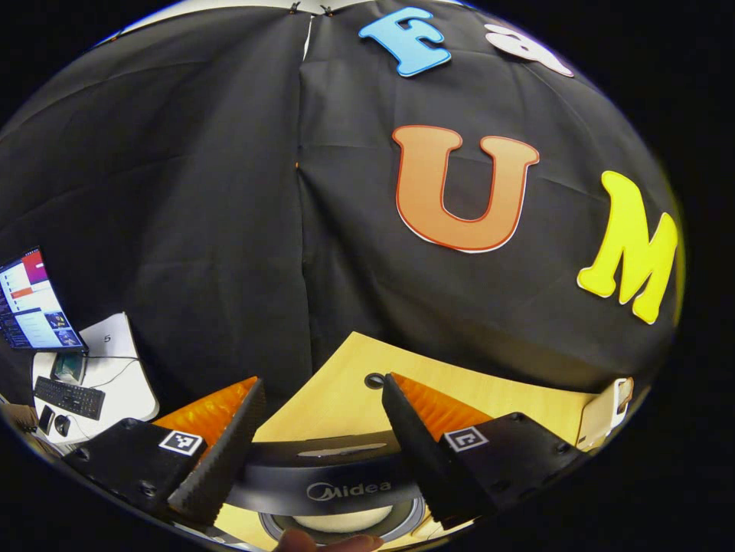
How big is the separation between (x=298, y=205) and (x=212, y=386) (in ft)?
2.840

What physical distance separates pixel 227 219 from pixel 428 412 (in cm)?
64.2

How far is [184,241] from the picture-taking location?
0.503 meters

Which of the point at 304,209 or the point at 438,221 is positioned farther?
the point at 304,209

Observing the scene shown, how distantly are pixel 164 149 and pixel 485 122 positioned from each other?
0.706 meters

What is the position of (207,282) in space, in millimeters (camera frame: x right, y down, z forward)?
(-455, 21, 590)

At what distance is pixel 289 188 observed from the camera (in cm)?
59.1

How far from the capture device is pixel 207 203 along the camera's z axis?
0.493 m

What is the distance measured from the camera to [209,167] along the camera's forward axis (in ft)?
1.476

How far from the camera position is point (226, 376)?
758 mm

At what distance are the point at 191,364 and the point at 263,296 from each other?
0.442 meters

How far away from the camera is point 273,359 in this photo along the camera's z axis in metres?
0.823

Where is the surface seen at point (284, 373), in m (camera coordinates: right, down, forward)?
(-0.324, 0.454, 0.873)

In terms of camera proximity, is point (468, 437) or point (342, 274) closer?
point (468, 437)

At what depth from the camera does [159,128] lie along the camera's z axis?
11.82 inches

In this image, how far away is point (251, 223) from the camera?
0.583m

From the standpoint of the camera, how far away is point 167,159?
1.207 ft

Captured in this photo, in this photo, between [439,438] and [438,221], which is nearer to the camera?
[439,438]

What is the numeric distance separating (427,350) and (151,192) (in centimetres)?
86.3

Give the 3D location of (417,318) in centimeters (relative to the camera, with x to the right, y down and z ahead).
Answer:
(12.8, 11.9, 59.2)

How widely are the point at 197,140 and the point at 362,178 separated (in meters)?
0.426
